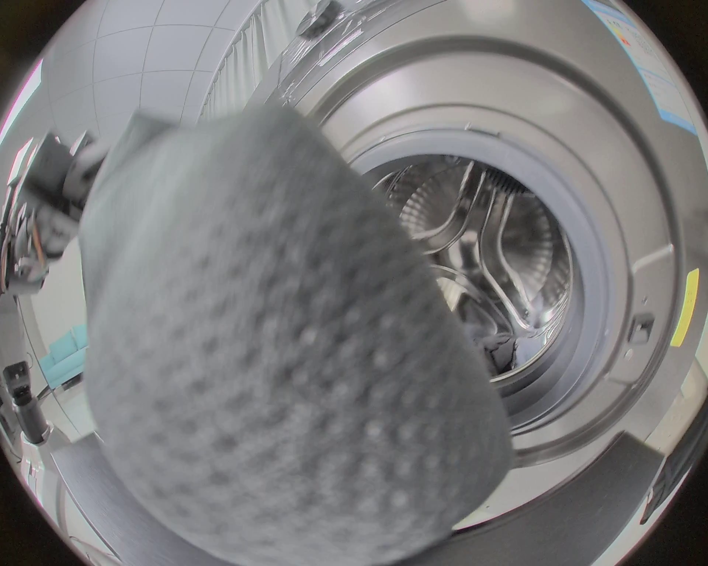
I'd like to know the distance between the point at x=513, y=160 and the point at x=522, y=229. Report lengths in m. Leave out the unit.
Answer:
0.315
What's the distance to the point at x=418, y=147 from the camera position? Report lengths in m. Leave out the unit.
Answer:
0.114
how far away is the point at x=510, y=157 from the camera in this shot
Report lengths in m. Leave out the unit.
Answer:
0.081
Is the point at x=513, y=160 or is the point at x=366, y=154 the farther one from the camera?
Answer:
point at x=366, y=154
